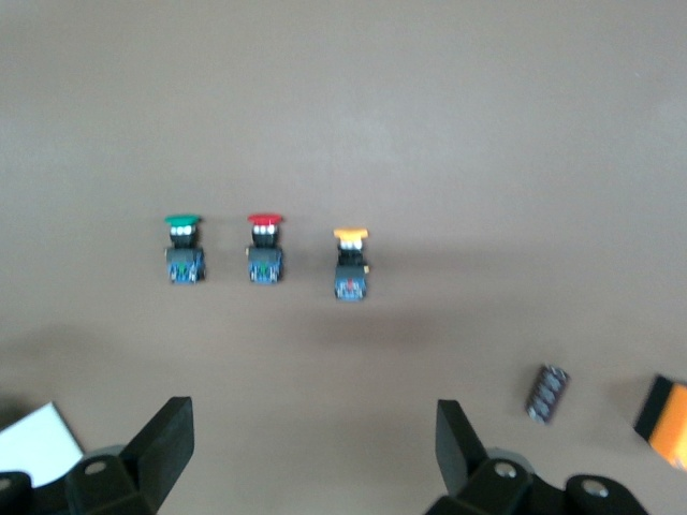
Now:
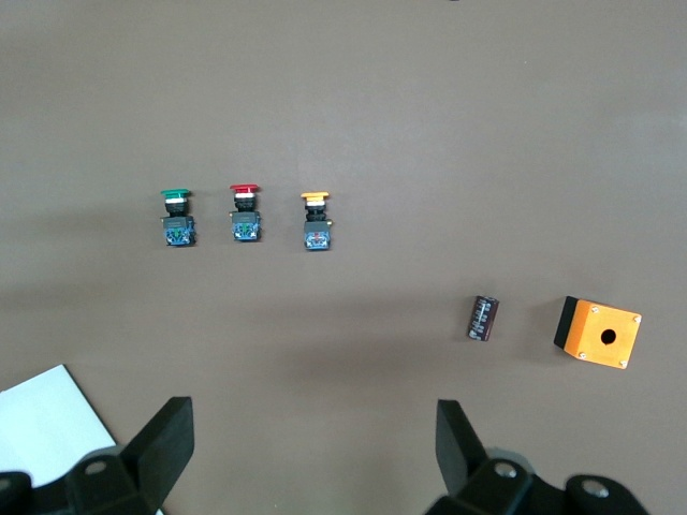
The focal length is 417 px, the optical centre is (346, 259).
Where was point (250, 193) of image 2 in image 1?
[272, 227]
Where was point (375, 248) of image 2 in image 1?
[420, 300]
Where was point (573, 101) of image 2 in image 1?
out of view
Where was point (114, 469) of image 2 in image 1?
on the gripper
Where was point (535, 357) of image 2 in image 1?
[607, 444]
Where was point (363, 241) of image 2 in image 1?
[406, 291]
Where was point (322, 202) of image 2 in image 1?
[359, 243]
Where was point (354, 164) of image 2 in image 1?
[402, 196]
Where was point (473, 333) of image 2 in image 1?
[533, 408]
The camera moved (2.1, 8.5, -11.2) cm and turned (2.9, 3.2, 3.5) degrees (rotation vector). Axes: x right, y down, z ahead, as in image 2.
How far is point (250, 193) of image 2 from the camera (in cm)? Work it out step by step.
In image 1: (272, 227)
Lens distortion: small
With the camera's turn undone = (272, 227) rotated by (-2.9, -3.2, -3.5) degrees = (247, 253)
Parallax in y = 253 - 193 = 60 px
Pixels from centre = 253 - 259 = -6 px
Depth = (focal length * move down - pixels from centre * move ahead) / parallax = (417 * 8.5 - (-6) * (-11.2)) / 60 = (3544.5 - 67.2) / 60 = 3477.3 / 60 = 58.0 cm
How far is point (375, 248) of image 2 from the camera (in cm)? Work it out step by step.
In image 1: (420, 300)
Lens distortion: small
With the camera's turn undone = (420, 300) rotated by (-2.9, -3.2, -3.5) degrees = (400, 317)
Parallax in y = 317 - 248 = 69 px
Pixels from centre = 317 - 259 = 58 px
Depth = (focal length * move down - pixels from centre * move ahead) / parallax = (417 * 8.5 - 58 * (-11.2)) / 69 = (3544.5 - (-649.6)) / 69 = 4194.1 / 69 = 60.8 cm
